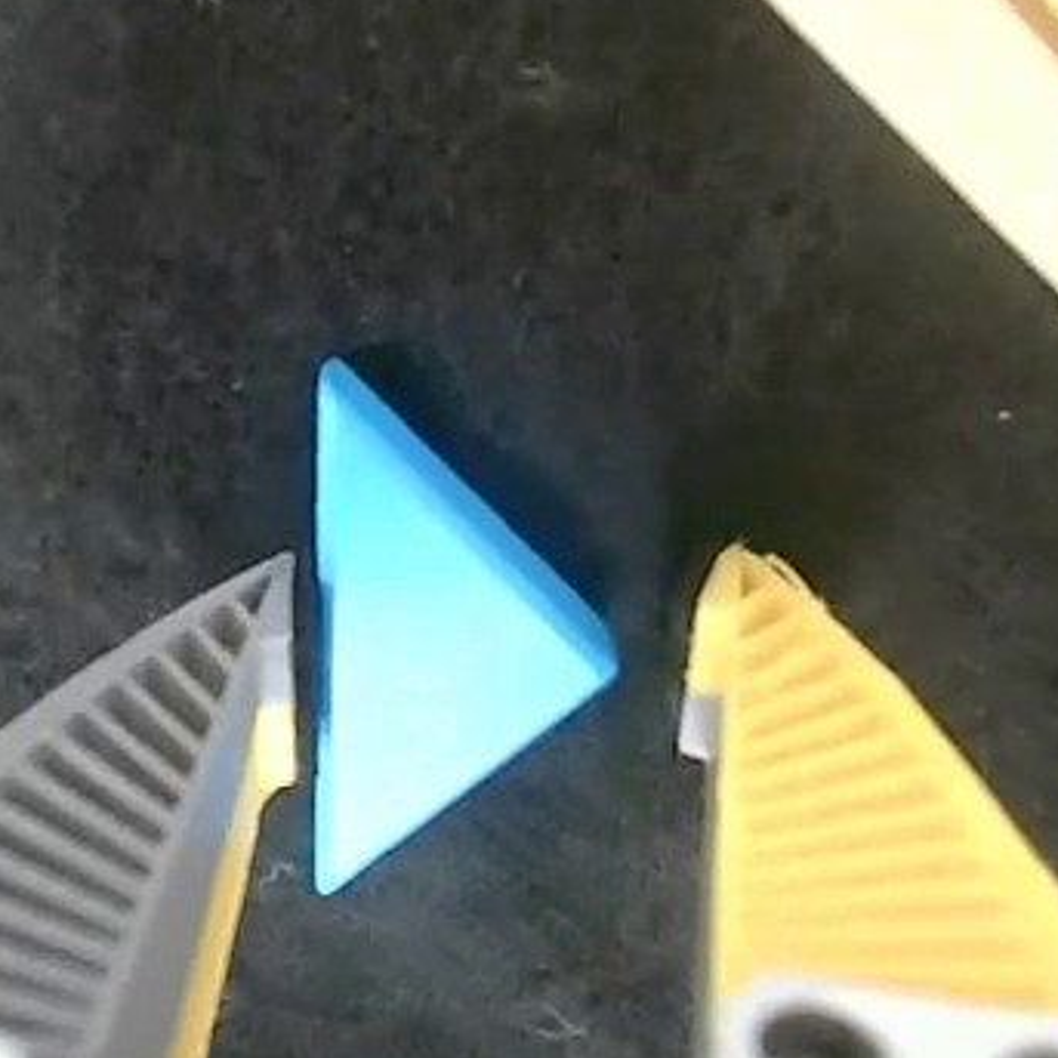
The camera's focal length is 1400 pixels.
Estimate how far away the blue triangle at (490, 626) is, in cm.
11.7
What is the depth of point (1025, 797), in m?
0.122
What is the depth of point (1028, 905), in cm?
8.4
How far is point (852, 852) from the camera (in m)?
0.089
